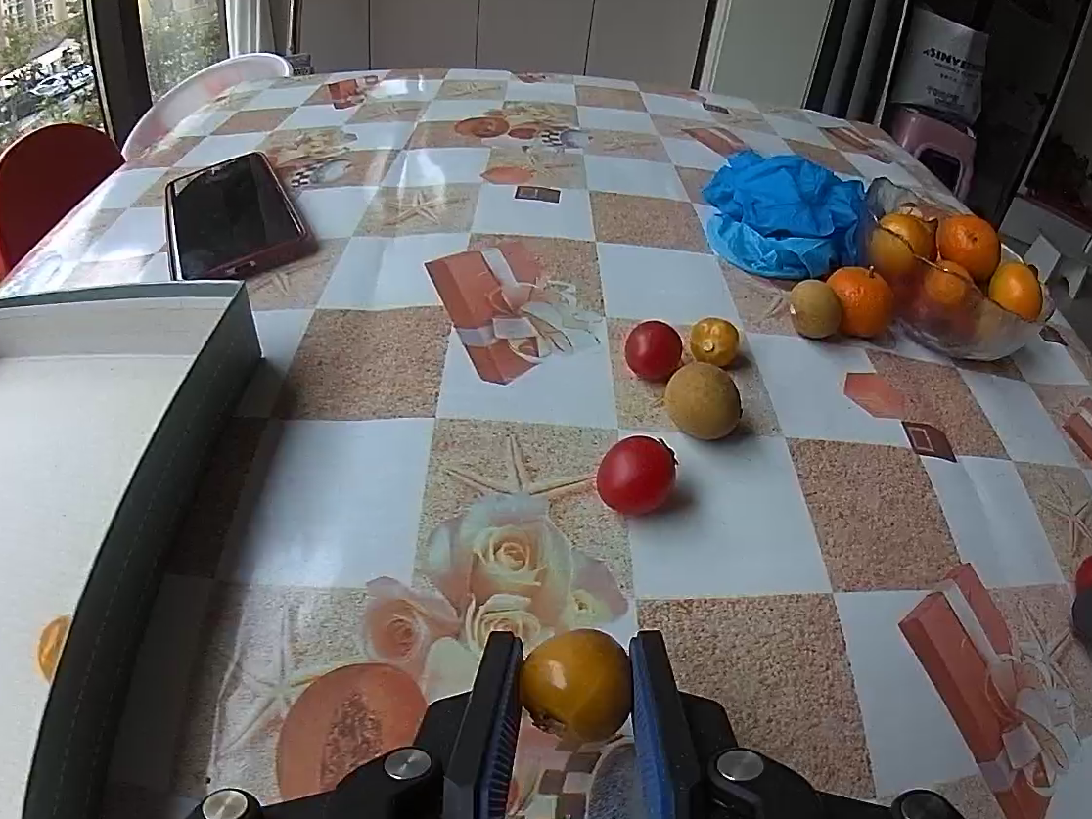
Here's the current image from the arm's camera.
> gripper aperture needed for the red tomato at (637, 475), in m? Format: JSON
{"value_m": 0.024}
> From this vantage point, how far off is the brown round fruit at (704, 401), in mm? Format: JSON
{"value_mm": 196}
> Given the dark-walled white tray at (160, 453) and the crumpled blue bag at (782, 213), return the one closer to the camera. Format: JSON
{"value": "dark-walled white tray"}
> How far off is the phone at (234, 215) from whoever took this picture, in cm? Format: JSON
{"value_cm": 27.1}
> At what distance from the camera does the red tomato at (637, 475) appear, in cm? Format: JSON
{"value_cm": 17.7}
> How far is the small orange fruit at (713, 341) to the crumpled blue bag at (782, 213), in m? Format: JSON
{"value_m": 0.121}
